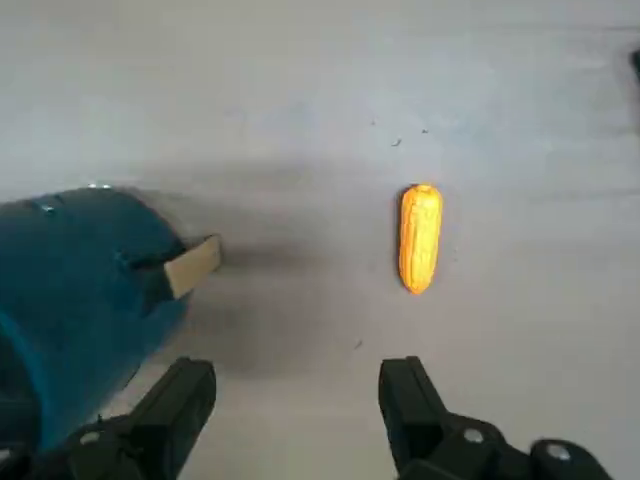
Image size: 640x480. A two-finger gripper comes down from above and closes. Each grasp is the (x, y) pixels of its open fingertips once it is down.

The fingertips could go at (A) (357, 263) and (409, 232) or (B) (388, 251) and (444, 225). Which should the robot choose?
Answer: B

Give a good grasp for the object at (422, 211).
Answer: [[390, 238], [442, 238]]

